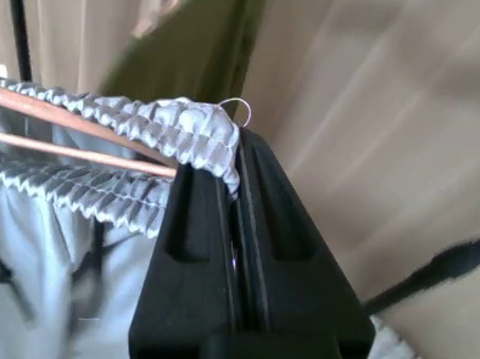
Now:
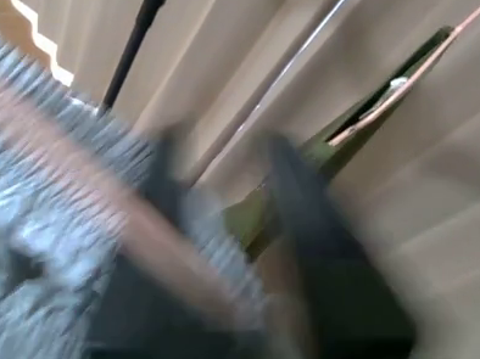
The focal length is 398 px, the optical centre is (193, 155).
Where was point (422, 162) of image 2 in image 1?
[326, 26]
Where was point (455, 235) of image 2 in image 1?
[378, 83]
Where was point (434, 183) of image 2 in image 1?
[343, 41]
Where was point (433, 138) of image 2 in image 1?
out of view
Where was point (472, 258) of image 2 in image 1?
[400, 98]
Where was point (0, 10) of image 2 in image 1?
out of view
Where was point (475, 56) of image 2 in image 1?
out of view
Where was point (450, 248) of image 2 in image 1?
[379, 97]
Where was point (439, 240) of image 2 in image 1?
[368, 93]
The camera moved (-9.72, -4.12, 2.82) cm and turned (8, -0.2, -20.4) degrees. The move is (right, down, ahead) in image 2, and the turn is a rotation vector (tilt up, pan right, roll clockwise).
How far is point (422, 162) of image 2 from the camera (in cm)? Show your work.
In image 1: (326, 26)
Lens distortion: small
Without the rotation = (326, 26) rotated by (-8, 0.2, 20.4) degrees = (350, 136)
Shift in x = 350 - 422 = -72 px
Pixels from centre = 350 - 193 = 157 px
Depth = (focal length × move right - pixels from centre × move ahead) / shift = (398 × (-9.72) - 157 × 2.82) / (-72) = (-3868.56 - 442.74) / (-72) = -4311.3 / (-72) = 59.9 cm
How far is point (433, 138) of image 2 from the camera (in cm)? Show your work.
In image 1: out of view, so can't triangulate
Estimated depth ≈ 56.3 cm
